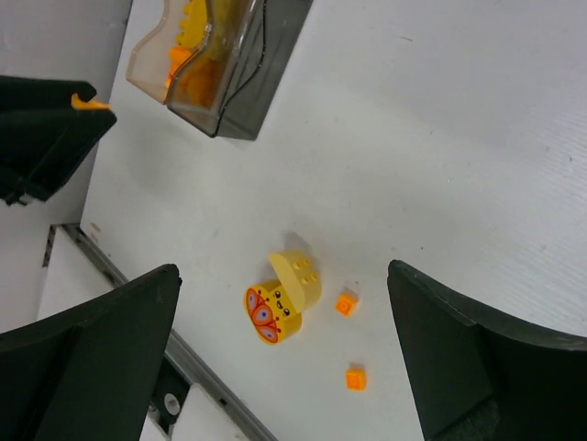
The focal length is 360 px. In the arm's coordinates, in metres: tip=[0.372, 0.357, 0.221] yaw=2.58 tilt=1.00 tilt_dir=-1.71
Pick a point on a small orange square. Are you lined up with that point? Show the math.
Small orange square: pixel (355, 376)
Going straight down, the gripper lands at: (410, 243)
Offset right in the image ≈ -0.052 m
Offset up in the image ≈ -0.125 m
Image right, in the arm's axes = (cos(yaw), sin(yaw)) = (cos(2.58), sin(2.58)) = (-0.846, 0.533)
Image up, in the arm's axes = (-sin(yaw), cos(yaw)) = (-0.533, -0.846)
Move = offset right * image right + offset up * image up = -0.052 * (-0.846, 0.533) + (-0.125) * (-0.533, -0.846) = (0.111, 0.078) m
Goal = tip + move = (0.372, 0.357) + (0.111, 0.078) = (0.483, 0.435) m
Distance to move = sqrt(0.111^2 + 0.078^2) = 0.136 m
Lined up (within 0.02 m)? 0.136 >= 0.02, so no
